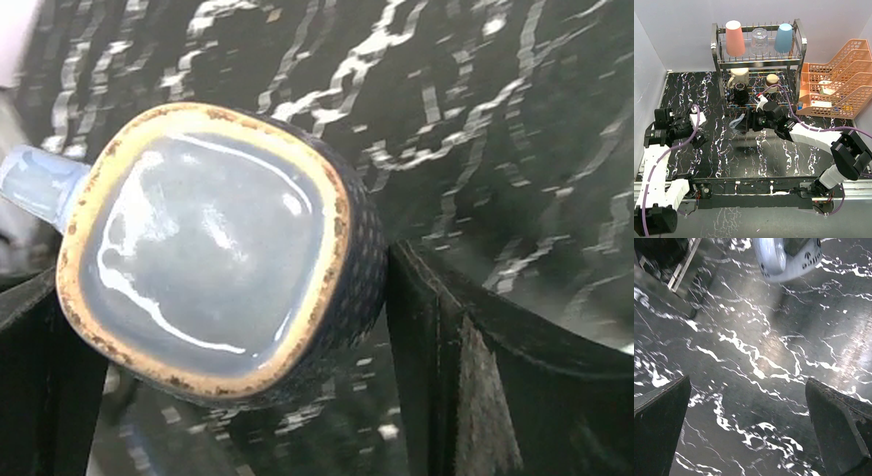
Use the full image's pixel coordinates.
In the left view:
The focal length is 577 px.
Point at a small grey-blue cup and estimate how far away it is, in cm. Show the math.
Location: (209, 253)
Edge pixels: (142, 114), (290, 396)
Apparent size = sqrt((290 - 142)^2 + (396 - 114)^2) = 318 px
True size ≈ 5.5 cm
Distance = focal length * true size / apparent size = 577 * 5.5 / 318 = 10.0 cm
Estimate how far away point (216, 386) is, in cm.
9.0
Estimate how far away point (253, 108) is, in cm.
35.4
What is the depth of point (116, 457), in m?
0.431
